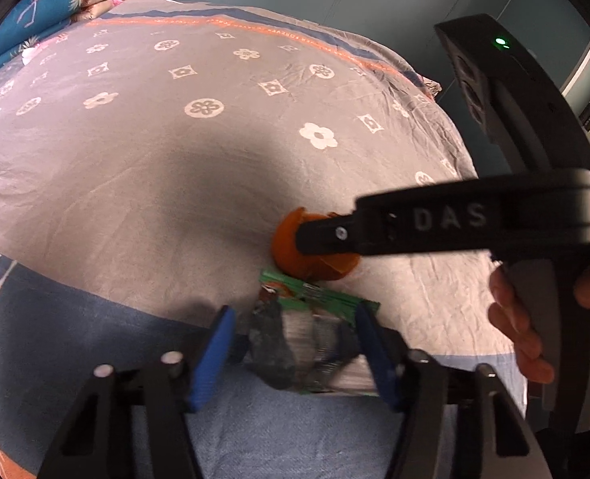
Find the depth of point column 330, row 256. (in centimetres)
14.6 centimetres
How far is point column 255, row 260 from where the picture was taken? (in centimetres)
15.9 centimetres
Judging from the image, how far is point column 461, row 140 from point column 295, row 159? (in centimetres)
45.2 centimetres
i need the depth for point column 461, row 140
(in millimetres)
433 millimetres
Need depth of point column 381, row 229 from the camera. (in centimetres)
7.6 centimetres
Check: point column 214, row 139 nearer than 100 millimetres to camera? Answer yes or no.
no
